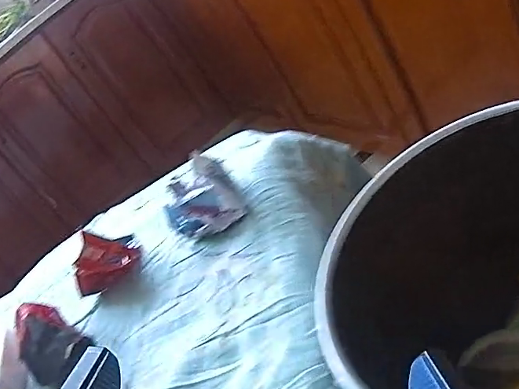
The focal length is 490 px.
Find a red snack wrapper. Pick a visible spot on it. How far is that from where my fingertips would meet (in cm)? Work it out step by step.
Where the fingertips would meet: pixel (262, 360), depth ~ 12.9 cm
Red snack wrapper: pixel (102, 263), depth ~ 38.4 cm
Ahead = object depth - fingertip depth = 38.4 - 12.9 = 25.5 cm
Right of the fingertips ~ -13.0 cm
Down from the fingertips ~ -0.7 cm
Straight-line distance = sqrt(ahead**2 + right**2 + down**2) = sqrt(25.5**2 + (-13.0)**2 + (-0.7)**2) = 28.6 cm
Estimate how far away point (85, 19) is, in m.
1.39
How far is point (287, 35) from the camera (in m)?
1.01
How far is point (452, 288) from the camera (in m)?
0.28
